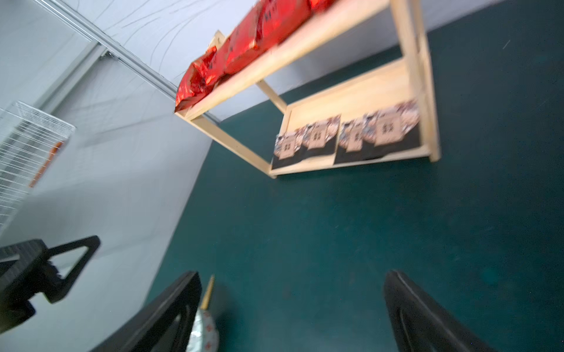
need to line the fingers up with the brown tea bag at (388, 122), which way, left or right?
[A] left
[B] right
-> B
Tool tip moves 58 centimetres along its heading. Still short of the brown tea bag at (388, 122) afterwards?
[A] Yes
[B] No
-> B
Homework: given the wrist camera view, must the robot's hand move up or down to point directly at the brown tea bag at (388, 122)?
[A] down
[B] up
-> B
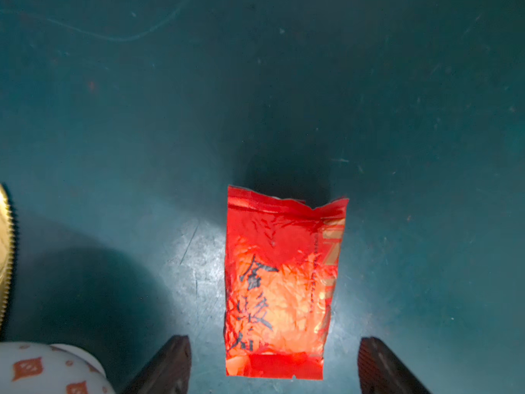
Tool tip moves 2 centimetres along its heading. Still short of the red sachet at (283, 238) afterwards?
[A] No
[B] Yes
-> B
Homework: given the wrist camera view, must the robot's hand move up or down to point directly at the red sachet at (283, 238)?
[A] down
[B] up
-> B
